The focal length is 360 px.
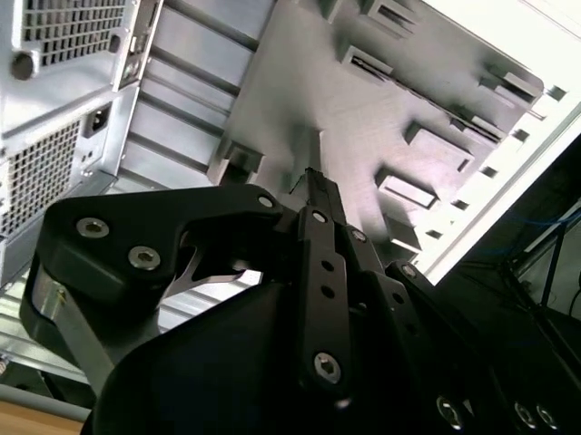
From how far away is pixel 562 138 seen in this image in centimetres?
30.7

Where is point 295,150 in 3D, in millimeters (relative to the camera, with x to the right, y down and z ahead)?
(5, -56, 318)

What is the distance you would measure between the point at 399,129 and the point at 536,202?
1.161 metres

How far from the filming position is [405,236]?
13.01 inches

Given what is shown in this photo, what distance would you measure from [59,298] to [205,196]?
4.5cm

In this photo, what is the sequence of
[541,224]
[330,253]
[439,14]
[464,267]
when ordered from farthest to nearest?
[464,267], [541,224], [439,14], [330,253]

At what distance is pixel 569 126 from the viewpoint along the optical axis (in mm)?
303

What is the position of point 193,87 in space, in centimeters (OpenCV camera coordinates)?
(-8.0, -10.6, 29.9)

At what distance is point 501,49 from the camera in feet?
0.895

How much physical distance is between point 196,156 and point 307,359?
0.958ft

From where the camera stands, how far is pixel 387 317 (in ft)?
0.285

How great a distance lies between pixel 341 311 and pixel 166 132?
28.4cm

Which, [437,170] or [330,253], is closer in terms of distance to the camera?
[330,253]

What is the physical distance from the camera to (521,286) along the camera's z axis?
1175mm

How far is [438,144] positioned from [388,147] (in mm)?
41

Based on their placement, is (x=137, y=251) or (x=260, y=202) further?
(x=260, y=202)

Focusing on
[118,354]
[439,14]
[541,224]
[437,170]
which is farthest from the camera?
[541,224]

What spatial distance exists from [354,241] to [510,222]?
133.9 cm

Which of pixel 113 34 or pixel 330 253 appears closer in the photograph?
pixel 330 253

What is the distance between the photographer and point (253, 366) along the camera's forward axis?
0.068m

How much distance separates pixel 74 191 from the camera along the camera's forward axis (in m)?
0.289

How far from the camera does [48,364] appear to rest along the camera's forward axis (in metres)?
0.500

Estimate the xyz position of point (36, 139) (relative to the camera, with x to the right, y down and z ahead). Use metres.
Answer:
(-0.127, -0.038, 0.178)
